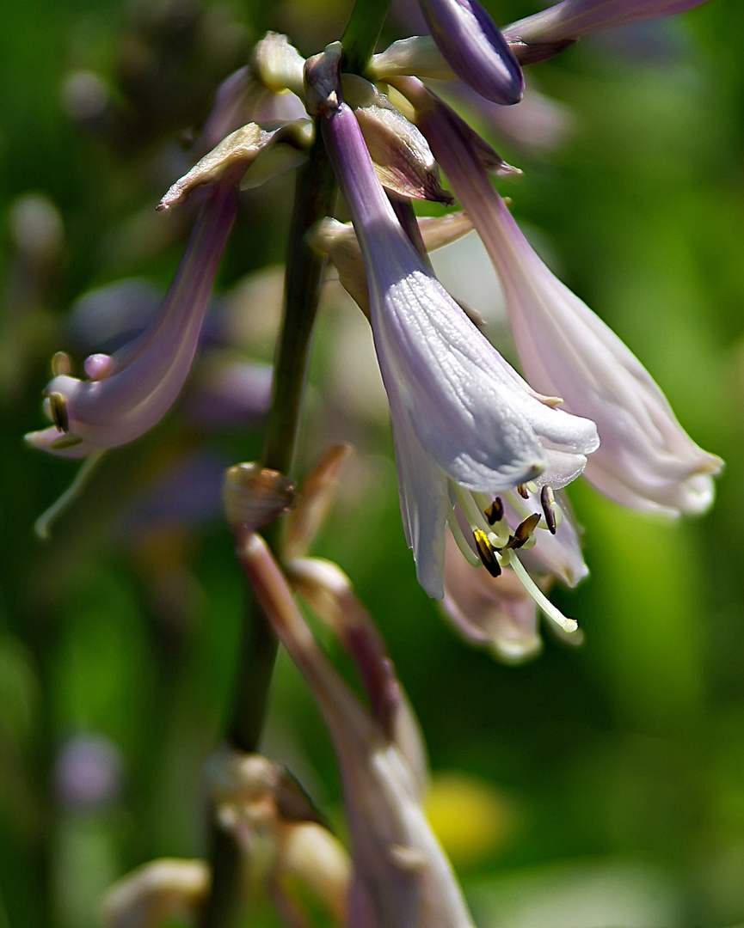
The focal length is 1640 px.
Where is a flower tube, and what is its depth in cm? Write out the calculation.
Position in the image: (445, 381)
Opposite edges: (334, 111), (515, 559)
Size in the image = sqrt((515 - 334)^2 + (559 - 111)^2) = 483 px
True size: about 4.4 cm
Distance from the camera = focal length * true size / size in the image = 1640 * 4.4 / 483 = 14.9 cm
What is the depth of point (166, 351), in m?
0.16
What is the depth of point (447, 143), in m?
0.16
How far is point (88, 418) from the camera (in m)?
0.16
